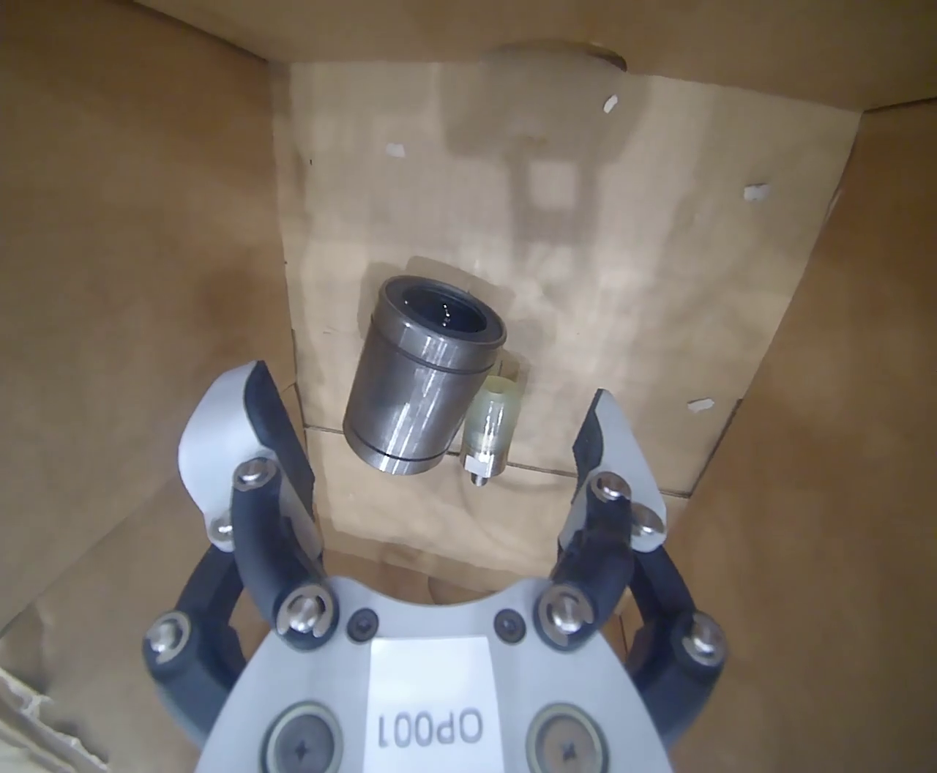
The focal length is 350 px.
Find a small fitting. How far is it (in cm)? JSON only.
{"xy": [493, 427], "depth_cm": 16.7}
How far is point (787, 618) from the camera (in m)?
0.12
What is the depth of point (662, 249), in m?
0.13
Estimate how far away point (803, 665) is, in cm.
10.5
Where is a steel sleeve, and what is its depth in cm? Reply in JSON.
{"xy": [422, 374], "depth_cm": 12.2}
